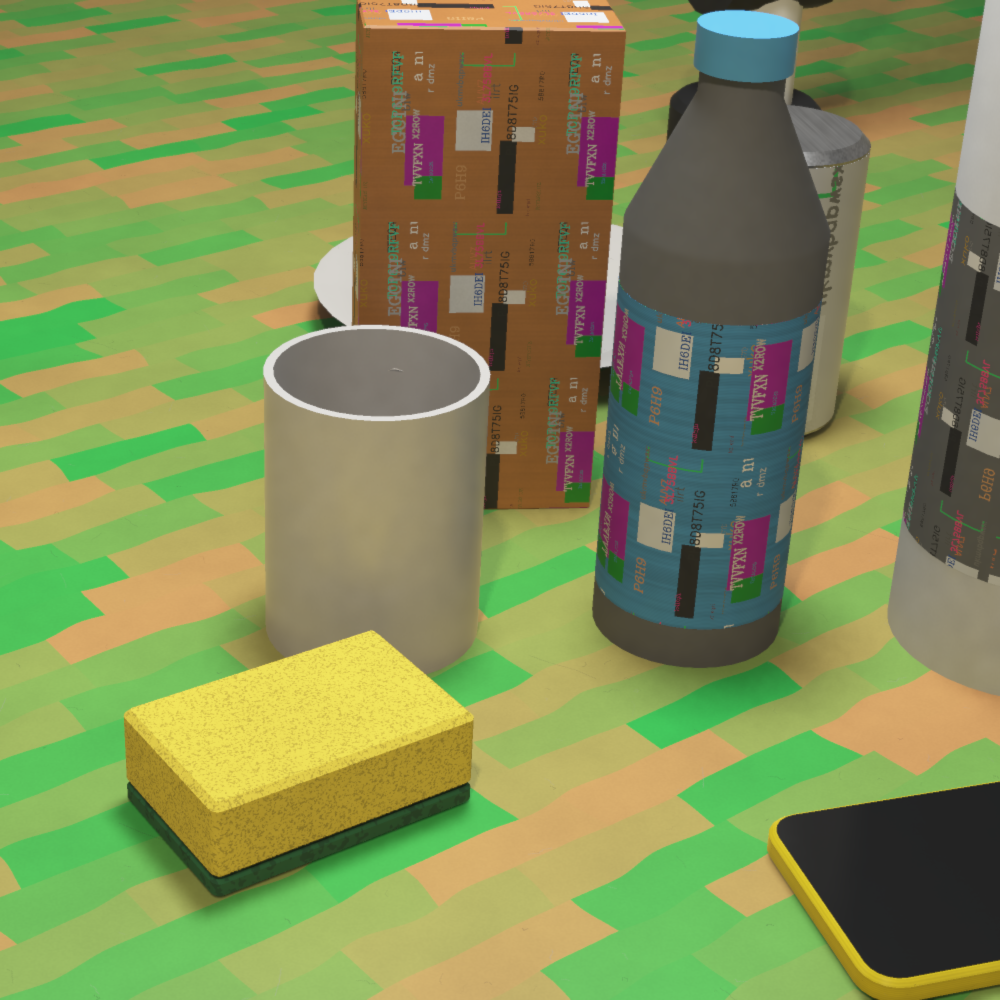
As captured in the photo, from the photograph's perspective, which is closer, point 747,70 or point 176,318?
point 747,70

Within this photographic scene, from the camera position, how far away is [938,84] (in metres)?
1.275

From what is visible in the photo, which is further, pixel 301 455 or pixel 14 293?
pixel 14 293

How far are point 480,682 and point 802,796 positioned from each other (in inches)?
4.39

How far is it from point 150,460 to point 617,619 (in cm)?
21.0

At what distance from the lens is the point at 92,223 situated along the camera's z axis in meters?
1.000

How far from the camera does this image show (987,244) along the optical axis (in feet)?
2.018

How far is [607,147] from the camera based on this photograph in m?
0.700

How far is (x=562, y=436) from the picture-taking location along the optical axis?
29.59 inches

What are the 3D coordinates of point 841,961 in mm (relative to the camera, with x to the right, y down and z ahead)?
(91, 123, 548)

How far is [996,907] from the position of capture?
22.09 inches

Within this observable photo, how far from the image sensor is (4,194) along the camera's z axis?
1.029 meters

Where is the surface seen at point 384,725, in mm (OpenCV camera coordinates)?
(-33, 64, 583)

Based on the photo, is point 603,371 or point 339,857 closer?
point 339,857

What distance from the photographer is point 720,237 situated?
60.7 centimetres

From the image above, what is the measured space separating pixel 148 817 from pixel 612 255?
1.486 feet

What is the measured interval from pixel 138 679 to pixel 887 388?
0.373m
